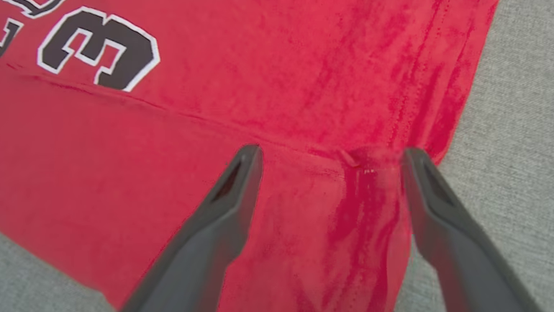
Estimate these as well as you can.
Depth-wise, the spot at column 329, row 300 or the spot at column 139, row 214: which comes first?
[1] the spot at column 139, row 214
[2] the spot at column 329, row 300
Answer: 2
Work out how far the spot at column 167, row 224 is from the camera's viewpoint.
[1] 25.9 cm
[2] 42.0 cm
[3] 15.9 cm
Answer: 3
I need to know which of the spot at column 342, row 280 and the spot at column 157, row 44 is farther from the camera.
[1] the spot at column 157, row 44
[2] the spot at column 342, row 280
Answer: 1
Does the spot at column 206, row 274 appear deeper in the image than the spot at column 318, row 246?
[1] Yes
[2] No
Answer: 2
